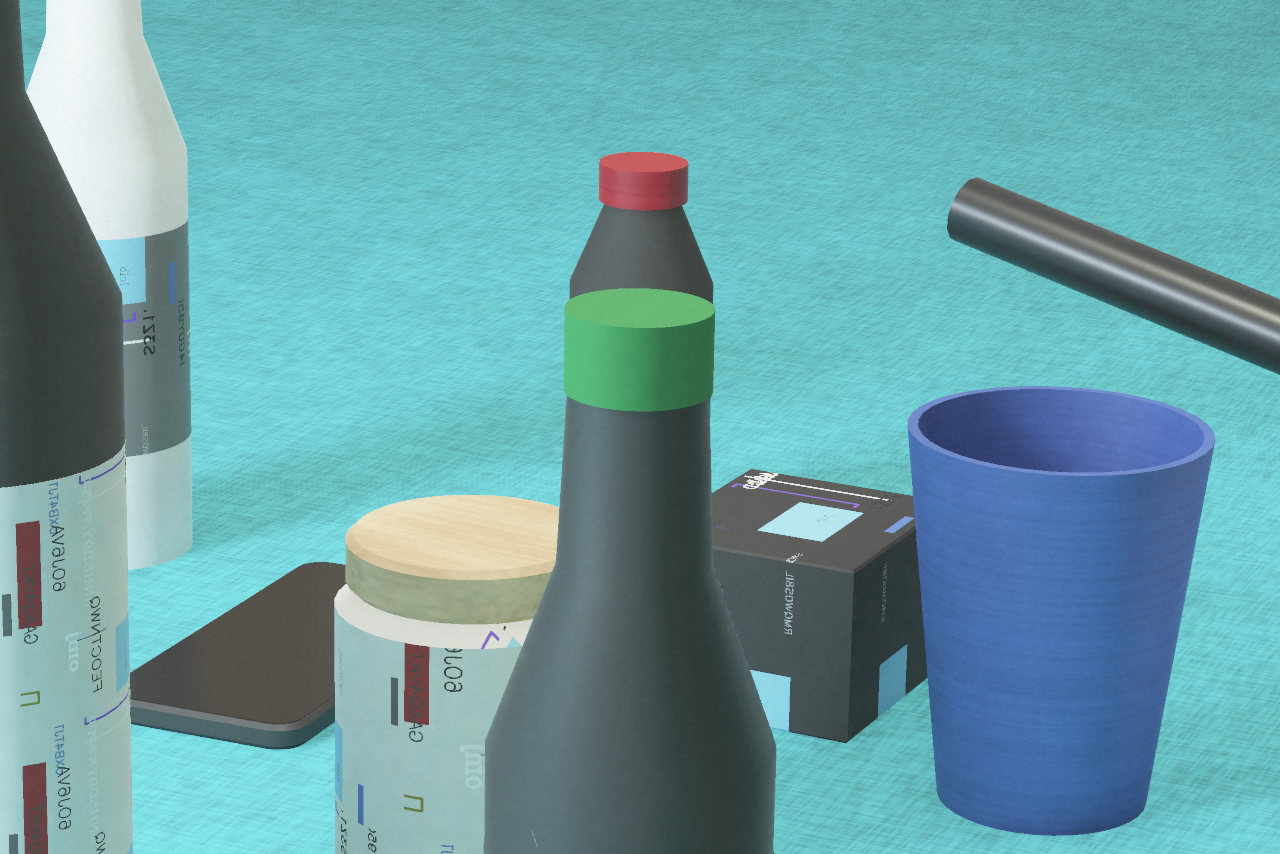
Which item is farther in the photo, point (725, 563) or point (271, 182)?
point (271, 182)

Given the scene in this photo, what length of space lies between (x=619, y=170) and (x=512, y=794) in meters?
0.538

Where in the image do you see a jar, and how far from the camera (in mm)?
[429, 663], 1030 mm

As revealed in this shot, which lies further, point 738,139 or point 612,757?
point 738,139

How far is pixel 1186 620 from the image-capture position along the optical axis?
1.299 meters

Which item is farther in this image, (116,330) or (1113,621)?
(1113,621)

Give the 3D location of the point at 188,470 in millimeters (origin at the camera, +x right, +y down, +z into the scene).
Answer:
(-154, 15, 1340)

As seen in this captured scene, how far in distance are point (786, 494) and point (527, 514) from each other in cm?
18.5

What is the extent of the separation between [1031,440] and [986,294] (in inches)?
21.20

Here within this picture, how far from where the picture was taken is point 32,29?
2.203m

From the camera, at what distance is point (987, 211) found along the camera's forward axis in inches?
49.44

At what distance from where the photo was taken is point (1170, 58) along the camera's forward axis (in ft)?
7.182

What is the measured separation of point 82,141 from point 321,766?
24.5cm

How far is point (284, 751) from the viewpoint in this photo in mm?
1172

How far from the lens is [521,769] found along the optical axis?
790 millimetres

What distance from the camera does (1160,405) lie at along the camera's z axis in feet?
3.752

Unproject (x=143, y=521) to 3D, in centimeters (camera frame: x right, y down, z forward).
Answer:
(-16.7, 3.2, 132.4)

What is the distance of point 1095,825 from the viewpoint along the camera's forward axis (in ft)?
3.688
